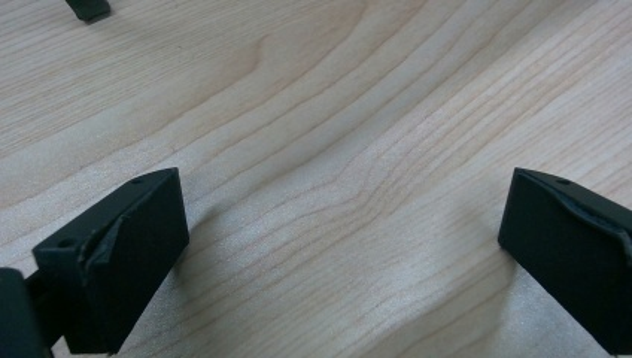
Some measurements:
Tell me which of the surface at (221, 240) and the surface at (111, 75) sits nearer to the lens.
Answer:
The surface at (221, 240)
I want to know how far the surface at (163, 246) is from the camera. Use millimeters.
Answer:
72mm
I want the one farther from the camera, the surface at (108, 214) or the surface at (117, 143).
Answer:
The surface at (117, 143)
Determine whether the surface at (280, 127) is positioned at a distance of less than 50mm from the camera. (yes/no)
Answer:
No
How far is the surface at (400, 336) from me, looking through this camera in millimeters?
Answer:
82mm
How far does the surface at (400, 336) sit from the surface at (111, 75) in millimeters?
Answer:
126mm
